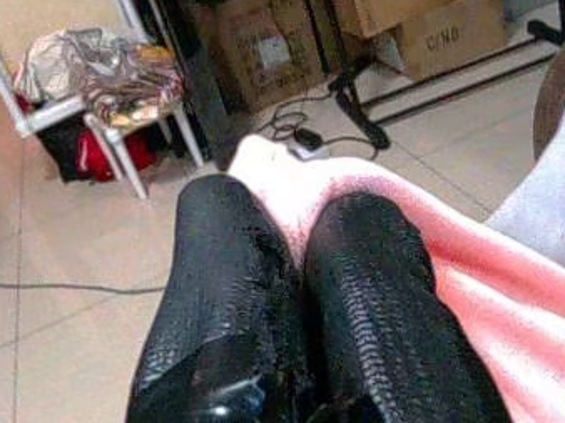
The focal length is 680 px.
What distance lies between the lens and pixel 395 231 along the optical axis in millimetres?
83

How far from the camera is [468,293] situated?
4.57 inches

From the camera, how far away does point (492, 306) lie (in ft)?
0.380

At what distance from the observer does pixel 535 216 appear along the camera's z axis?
1.814 ft
